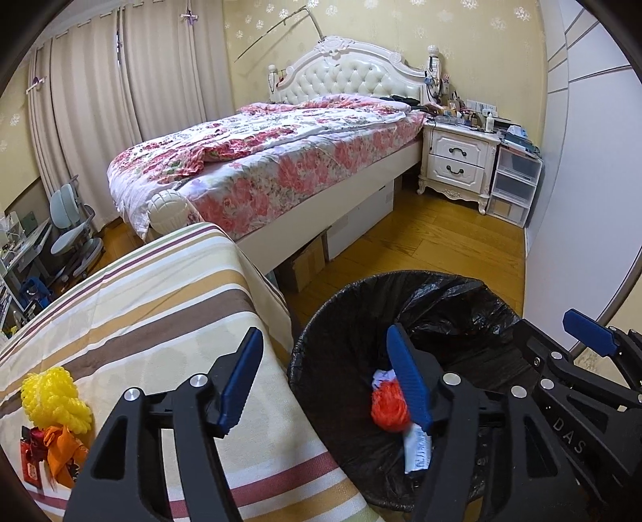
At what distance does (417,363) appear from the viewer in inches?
3.31

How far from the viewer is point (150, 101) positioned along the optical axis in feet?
5.34

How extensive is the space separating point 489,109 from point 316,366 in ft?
6.77

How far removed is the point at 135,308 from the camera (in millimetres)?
190

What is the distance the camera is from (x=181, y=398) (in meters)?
0.06

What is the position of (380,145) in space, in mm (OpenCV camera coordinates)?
(262, -584, 1033)

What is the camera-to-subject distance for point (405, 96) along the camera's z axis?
5.030 ft

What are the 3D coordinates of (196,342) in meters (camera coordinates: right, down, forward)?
(-0.096, 0.055, 0.162)

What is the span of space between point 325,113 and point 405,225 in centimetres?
78.5

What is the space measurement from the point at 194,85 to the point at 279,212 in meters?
2.64

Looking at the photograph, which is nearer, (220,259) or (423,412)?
(423,412)

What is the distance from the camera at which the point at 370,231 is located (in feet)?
4.42

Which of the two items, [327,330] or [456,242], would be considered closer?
[327,330]

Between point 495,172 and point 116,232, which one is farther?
point 116,232

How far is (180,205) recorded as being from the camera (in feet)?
1.41

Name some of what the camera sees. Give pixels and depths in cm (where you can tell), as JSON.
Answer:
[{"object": "yellow foam net", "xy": [52, 398]}, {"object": "striped cloth-covered table", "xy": [161, 305], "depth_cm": 19.2}, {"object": "red packet", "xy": [31, 461]}]

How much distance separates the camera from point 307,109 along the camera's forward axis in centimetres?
151.0

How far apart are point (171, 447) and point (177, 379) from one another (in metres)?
0.05
